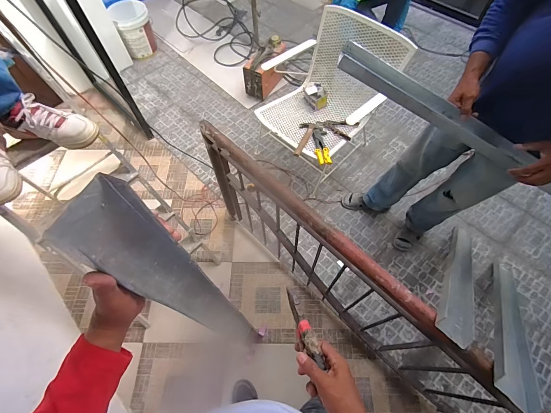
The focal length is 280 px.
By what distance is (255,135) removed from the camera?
2.126 m

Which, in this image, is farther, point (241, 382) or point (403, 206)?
point (403, 206)

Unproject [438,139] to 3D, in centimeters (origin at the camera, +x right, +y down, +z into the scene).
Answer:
(67.0, -27.7, 116.6)

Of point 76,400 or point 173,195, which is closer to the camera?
point 76,400

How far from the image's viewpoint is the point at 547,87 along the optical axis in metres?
0.704

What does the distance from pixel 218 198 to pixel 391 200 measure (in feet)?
3.518

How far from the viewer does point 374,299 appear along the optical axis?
4.920ft

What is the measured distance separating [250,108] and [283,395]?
1.935m

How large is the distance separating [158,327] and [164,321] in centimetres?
4.9

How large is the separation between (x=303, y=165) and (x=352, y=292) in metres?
0.918

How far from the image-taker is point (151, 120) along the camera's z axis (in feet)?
7.528

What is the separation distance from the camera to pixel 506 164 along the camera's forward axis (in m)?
0.900

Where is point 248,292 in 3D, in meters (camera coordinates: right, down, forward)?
(-0.150, 0.477, 1.572)

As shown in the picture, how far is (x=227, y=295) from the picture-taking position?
155.5 centimetres

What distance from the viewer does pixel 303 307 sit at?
5.050 ft

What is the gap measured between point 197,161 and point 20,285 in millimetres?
1173

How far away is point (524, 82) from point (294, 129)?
3.538 ft

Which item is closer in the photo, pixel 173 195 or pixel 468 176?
pixel 468 176

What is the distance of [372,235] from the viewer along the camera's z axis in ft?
5.629

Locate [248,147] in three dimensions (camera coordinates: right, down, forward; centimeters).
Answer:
(-20.1, -43.2, 208.4)

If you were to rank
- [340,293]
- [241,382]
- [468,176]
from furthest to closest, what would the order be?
[340,293] → [241,382] → [468,176]

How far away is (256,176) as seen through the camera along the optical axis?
0.967m

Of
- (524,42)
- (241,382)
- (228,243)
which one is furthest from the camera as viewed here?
(228,243)
